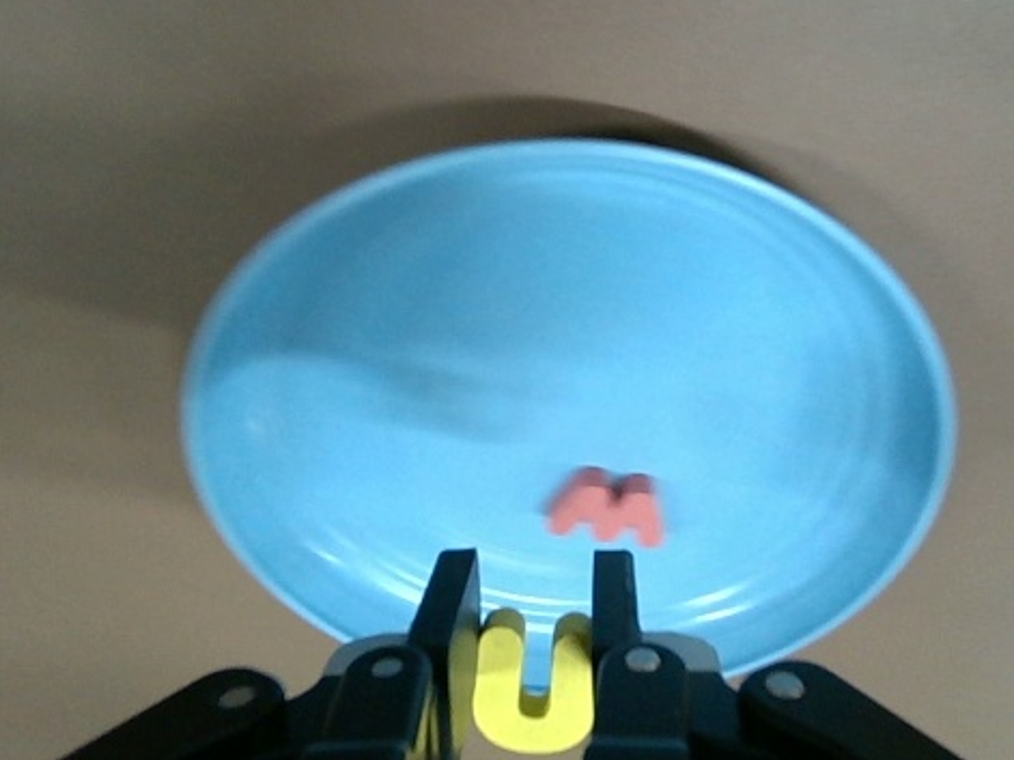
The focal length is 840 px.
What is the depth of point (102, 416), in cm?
24.2
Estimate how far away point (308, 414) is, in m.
0.225
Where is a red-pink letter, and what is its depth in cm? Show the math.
Position in the image: (612, 507)
Edges: (550, 500), (662, 511)
Size in pixels = sqrt((662 - 550)^2 + (511 - 500)^2) = 113 px
Physical size: about 3.3 cm
Distance from the camera = focal length * physical size / size in pixels = 840 * 3.3 / 113 = 24.5 cm
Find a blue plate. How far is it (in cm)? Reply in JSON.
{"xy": [543, 306], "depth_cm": 21.0}
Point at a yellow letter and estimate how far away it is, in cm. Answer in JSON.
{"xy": [534, 728], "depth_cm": 14.7}
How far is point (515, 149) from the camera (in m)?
0.168
